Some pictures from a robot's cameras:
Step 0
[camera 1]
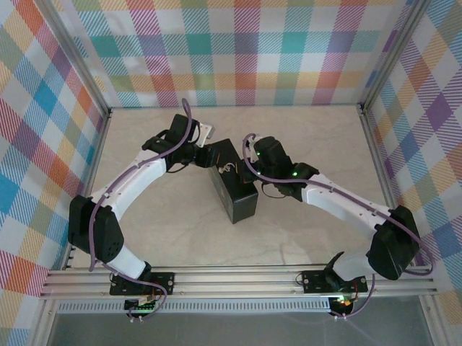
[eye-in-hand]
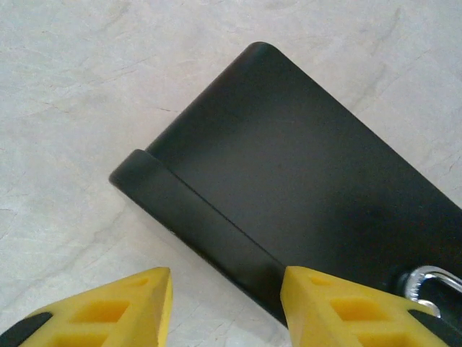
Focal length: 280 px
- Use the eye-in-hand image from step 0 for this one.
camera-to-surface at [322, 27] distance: 0.348 m
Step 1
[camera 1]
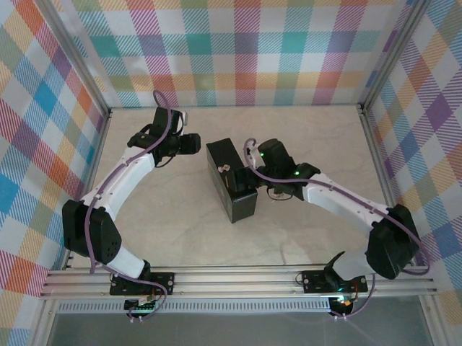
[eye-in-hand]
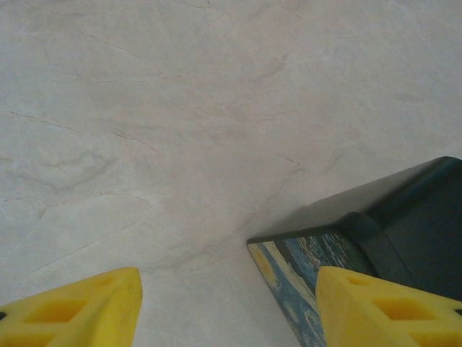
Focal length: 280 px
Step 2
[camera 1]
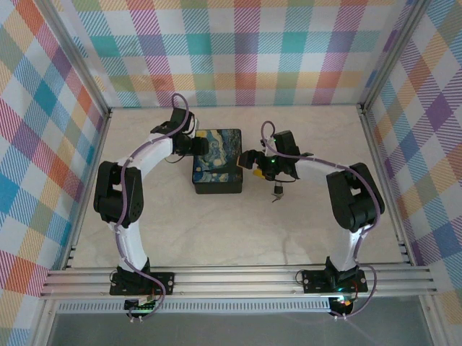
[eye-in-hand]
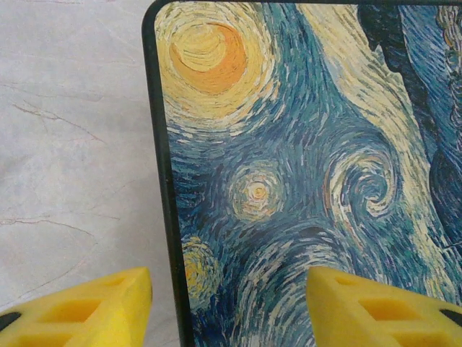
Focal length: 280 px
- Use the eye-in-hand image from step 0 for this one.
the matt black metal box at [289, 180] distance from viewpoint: 0.103 m
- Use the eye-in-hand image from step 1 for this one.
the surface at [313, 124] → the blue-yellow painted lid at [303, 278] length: 0.204 m
